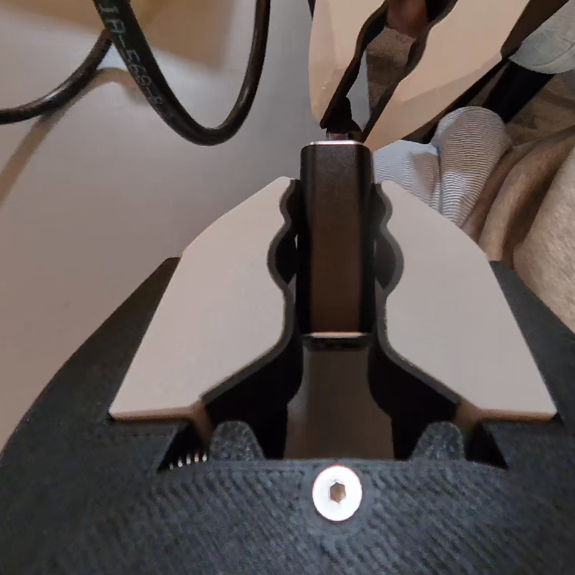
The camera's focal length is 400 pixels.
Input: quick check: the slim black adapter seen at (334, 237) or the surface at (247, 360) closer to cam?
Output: surface at (247, 360)
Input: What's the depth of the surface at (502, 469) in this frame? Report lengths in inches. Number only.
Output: 2.3
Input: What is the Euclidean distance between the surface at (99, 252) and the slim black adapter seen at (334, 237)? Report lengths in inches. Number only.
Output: 4.3
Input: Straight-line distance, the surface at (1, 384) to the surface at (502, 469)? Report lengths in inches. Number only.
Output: 6.2
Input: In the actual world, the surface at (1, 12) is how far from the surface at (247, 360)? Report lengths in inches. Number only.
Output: 8.8
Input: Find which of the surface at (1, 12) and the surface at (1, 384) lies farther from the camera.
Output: surface at (1, 12)
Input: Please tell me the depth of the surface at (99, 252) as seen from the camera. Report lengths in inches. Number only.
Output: 6.9
